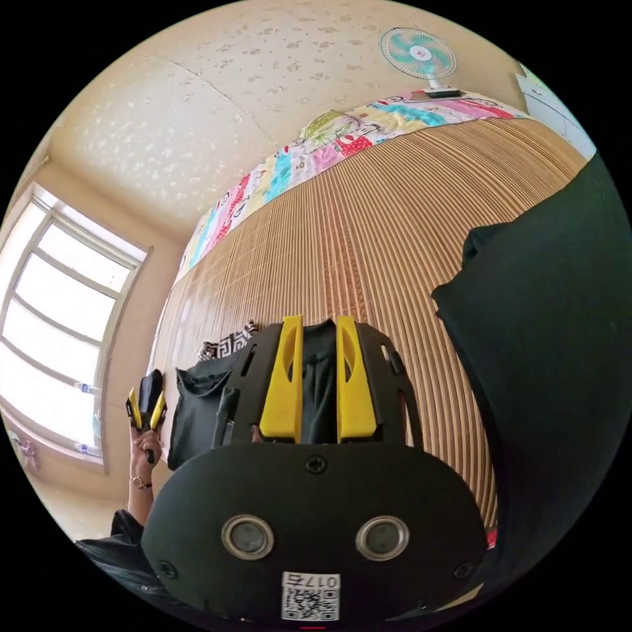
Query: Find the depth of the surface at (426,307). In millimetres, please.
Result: 199 millimetres
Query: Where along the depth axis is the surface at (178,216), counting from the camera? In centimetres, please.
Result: 120.6 centimetres
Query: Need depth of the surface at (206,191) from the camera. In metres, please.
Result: 1.078 metres
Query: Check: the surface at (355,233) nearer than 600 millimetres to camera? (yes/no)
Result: yes
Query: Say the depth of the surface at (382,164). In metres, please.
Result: 0.337 metres
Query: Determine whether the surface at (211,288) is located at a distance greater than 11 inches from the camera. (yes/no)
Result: yes
